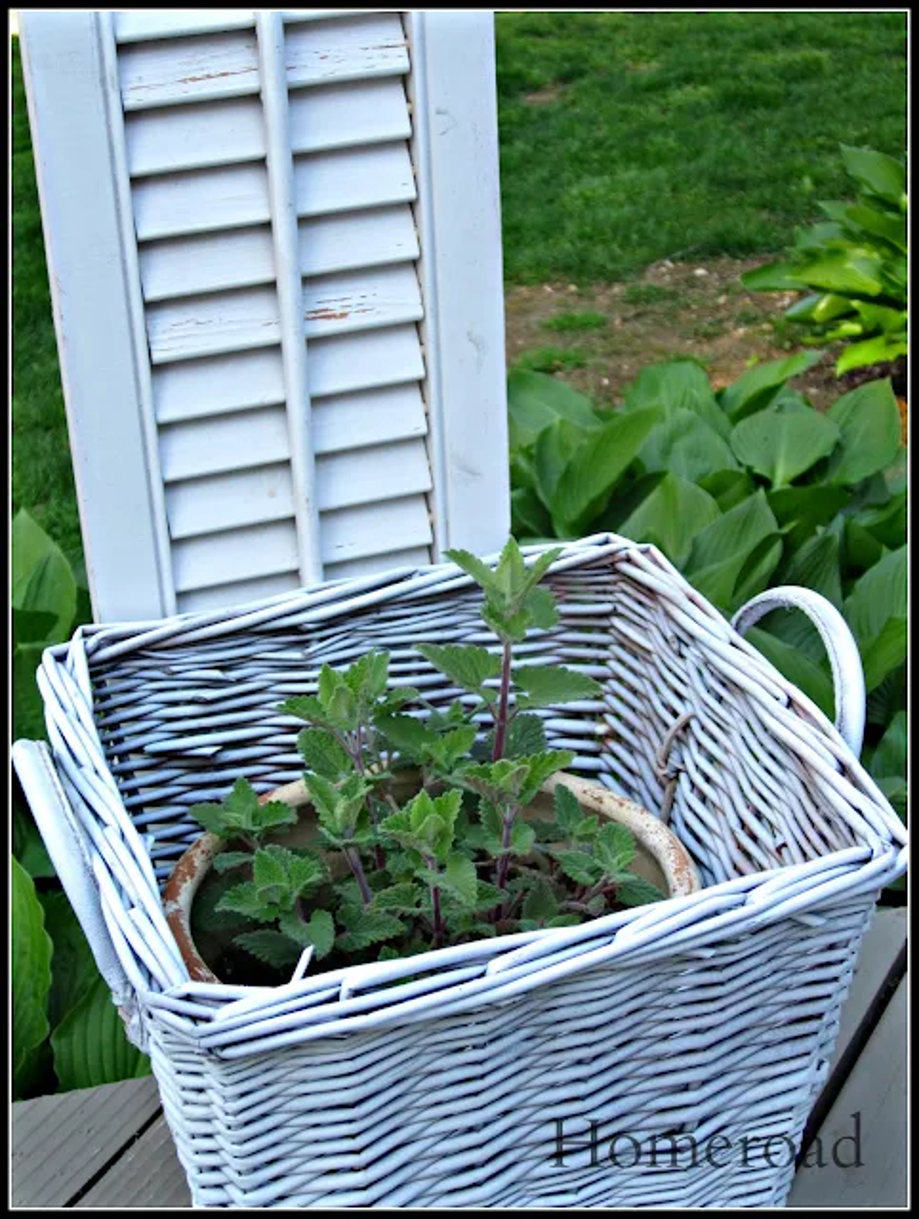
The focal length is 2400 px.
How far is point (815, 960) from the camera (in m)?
1.167
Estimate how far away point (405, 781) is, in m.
1.370
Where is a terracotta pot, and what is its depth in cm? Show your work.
Location: (590, 794)
Edges: (166, 882), (666, 828)
Apparent size = √((666 - 166)² + (882 - 828)²) = 503 px
Real size ≈ 27.0 cm
Distance = focal length · real size / apparent size = 2400 · 27.0 / 503 = 128.8 cm
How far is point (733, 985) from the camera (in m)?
1.148
